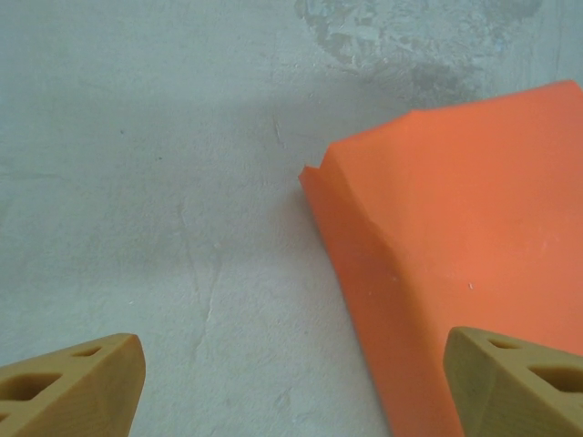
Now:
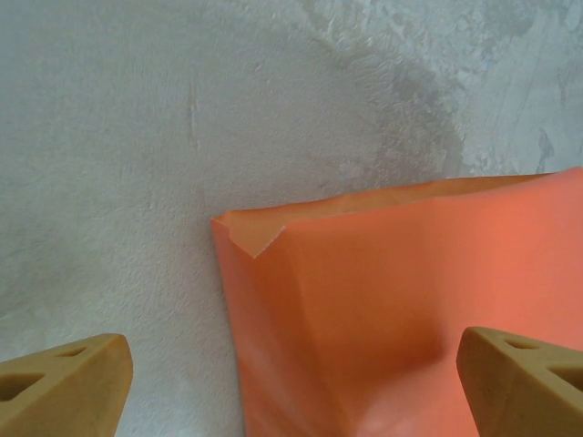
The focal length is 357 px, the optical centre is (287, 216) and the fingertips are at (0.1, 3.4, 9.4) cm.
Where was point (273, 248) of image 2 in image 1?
[325, 157]
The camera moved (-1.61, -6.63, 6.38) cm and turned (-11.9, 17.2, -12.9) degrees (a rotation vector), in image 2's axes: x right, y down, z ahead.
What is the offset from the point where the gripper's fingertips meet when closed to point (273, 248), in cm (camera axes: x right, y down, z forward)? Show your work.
Match in image 1: (325, 157)
Lens distortion: small
With the camera's turn undone = (325, 157) rotated by (11.9, -17.2, 12.9) degrees = (238, 75)
Disparity in y = 75 − 248 = -173 px
Pixels from centre = 75 − 216 = -141 px
Depth = (focal length × move down − pixels from centre × move ahead) / disparity = (357 × (-6.63) − (-141) × 6.38) / (-173) = (-2366.91 − (-899.58)) / (-173) = -1467.33 / (-173) = 8.5 cm
Right of the camera = (x − centre x) × depth / focal length = (273 − 287) × 8.5 / 357 = -0.3 cm
Down from the camera = (y − centre y) × depth / focal length = (248 − 216) × 8.5 / 357 = 0.8 cm
From the fingertips = (right, down, depth) − fingertips = (-0.3, 0.8, 8.5) − (0.1, 3.4, 9.4) = (-0.4, -2.6, -0.9) cm
Is that point where the fingertips would close? no
